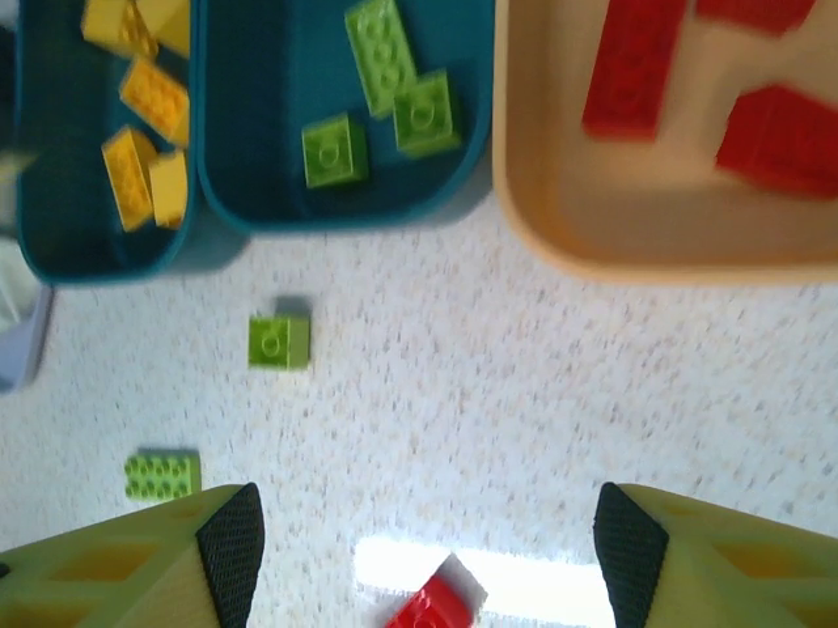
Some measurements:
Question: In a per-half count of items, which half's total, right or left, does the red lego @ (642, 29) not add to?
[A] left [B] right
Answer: A

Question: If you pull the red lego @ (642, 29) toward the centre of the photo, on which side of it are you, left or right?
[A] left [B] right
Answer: A

